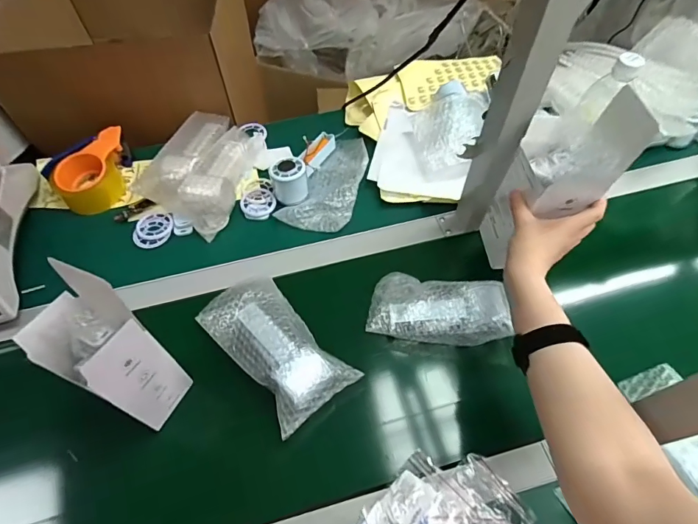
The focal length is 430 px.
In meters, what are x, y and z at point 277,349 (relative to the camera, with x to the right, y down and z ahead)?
(-0.088, 0.106, 0.519)

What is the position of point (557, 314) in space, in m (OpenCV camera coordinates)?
(0.206, 0.051, 0.423)

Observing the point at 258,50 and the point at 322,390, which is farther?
the point at 258,50

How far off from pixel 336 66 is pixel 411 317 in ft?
4.65

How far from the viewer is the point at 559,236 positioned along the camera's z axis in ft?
1.53

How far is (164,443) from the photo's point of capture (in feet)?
2.07

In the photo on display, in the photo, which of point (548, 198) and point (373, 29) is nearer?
point (548, 198)

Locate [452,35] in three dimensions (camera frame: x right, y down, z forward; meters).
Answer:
(0.371, -0.816, 1.532)

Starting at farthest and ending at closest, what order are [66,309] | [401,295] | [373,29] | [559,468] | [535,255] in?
[373,29] → [401,295] → [535,255] → [66,309] → [559,468]

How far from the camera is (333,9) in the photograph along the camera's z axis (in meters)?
1.43

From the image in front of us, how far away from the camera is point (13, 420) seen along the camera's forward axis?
781mm

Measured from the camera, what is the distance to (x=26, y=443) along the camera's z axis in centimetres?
80.1

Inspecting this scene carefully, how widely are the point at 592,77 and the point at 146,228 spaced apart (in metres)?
0.75

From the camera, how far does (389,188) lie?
69.7cm

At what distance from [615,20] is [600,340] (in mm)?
732

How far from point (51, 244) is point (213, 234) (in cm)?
24.7

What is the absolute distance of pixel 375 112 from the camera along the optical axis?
780mm

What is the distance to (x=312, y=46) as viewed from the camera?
4.796 ft

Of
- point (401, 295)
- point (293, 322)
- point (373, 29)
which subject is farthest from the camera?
point (373, 29)

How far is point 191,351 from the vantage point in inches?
27.05

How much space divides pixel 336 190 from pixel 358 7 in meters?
1.06

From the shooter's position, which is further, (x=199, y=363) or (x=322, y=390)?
(x=199, y=363)

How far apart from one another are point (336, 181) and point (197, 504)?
536 mm
